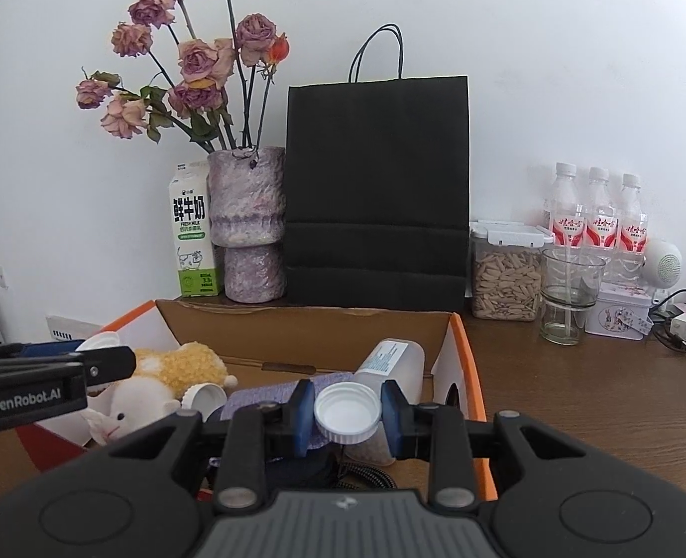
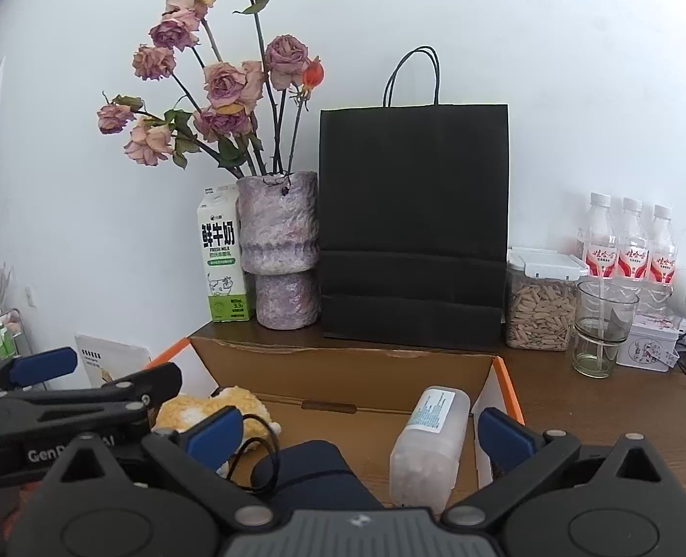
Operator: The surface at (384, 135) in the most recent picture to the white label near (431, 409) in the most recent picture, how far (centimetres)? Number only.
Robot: 35.3
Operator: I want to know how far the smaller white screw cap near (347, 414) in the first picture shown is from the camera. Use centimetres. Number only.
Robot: 12.3
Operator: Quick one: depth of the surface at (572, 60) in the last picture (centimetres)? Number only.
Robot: 40.5
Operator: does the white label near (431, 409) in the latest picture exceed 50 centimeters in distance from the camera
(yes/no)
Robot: No
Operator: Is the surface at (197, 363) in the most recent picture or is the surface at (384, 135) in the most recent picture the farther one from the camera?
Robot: surface at (384, 135) in the most recent picture
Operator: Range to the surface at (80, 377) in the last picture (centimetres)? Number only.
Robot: 106.5
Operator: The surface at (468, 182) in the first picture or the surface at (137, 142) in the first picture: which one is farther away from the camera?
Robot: surface at (137, 142) in the first picture
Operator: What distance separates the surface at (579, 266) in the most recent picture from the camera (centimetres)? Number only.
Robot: 41.3
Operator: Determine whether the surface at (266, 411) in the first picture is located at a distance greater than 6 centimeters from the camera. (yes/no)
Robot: Yes
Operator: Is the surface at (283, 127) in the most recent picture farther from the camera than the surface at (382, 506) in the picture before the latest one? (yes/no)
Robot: Yes
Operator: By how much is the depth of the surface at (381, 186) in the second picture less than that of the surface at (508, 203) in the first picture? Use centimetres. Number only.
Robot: 7.1
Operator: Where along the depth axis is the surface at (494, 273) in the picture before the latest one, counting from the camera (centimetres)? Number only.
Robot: 46.5
